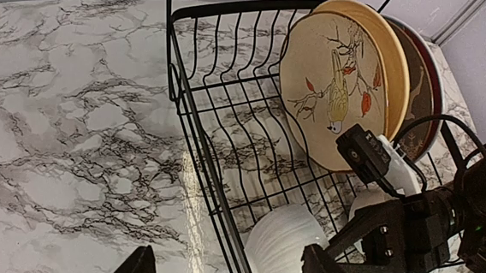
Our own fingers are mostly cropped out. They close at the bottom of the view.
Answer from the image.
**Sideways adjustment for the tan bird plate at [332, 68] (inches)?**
right: 5.0 in

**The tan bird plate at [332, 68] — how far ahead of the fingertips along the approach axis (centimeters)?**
around 26.2 cm

